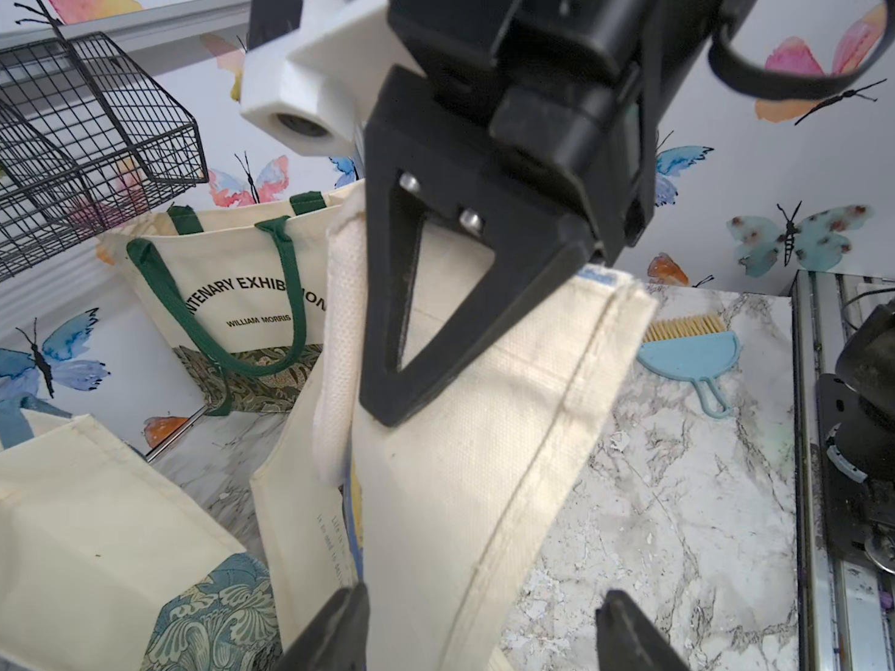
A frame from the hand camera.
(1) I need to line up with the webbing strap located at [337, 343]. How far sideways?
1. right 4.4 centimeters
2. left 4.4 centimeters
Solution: 2.
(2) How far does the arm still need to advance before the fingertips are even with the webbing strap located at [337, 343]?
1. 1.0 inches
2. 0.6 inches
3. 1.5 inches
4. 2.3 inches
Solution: 4.
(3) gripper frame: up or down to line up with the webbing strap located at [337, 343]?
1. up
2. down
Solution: 1.
